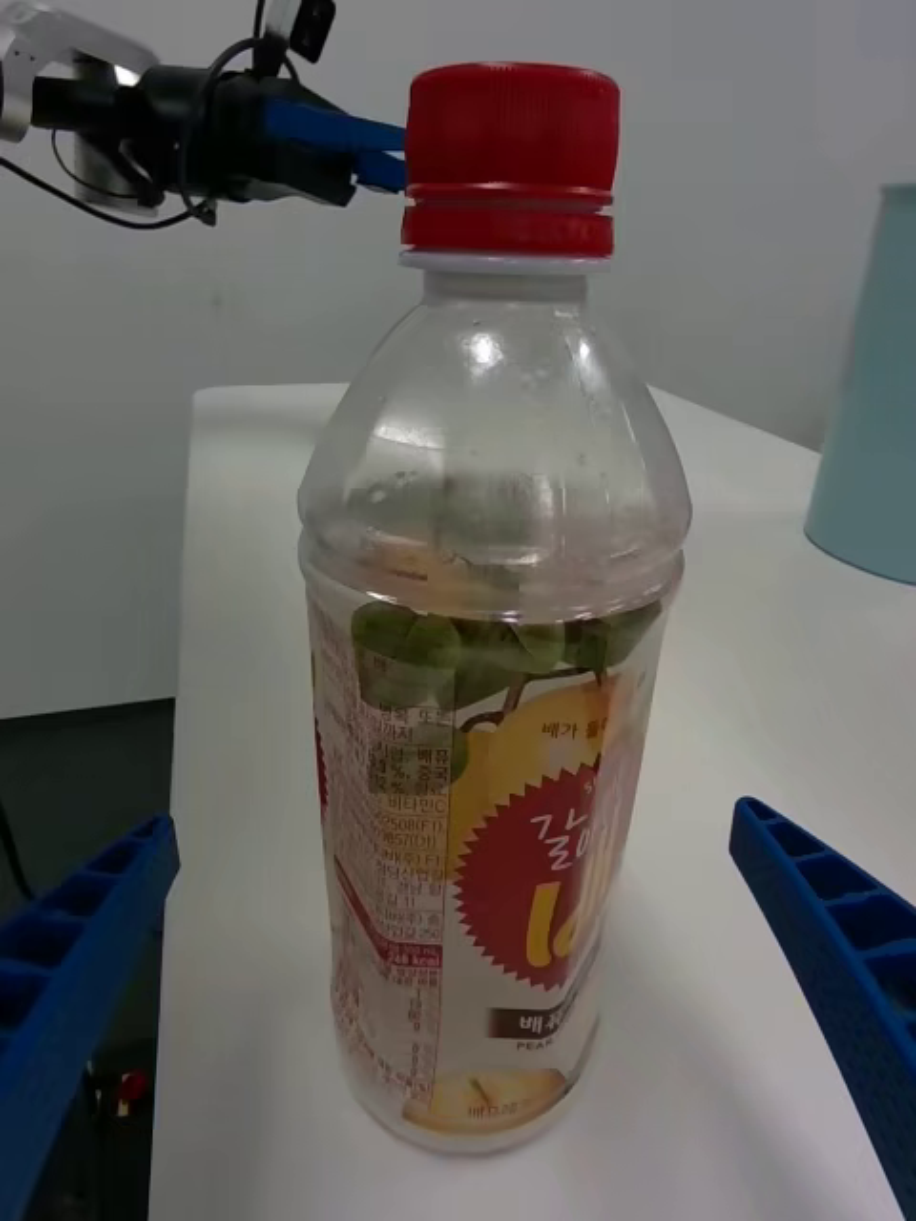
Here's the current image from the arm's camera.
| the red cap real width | 30 millimeters. |
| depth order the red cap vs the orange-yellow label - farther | The orange-yellow label. |
